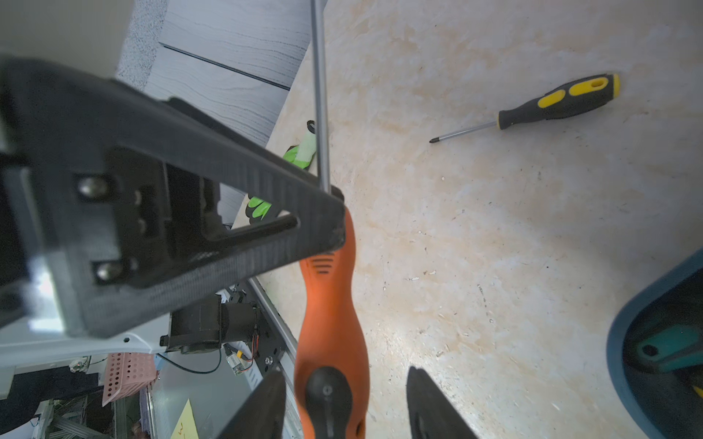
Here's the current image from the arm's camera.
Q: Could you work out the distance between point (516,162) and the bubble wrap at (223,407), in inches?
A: I can't find the bubble wrap in this picture.
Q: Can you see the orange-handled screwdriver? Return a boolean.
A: true
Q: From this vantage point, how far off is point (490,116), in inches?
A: Roughly 10.5 in from the viewpoint.
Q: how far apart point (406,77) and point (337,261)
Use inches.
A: Looks like 13.3 in.
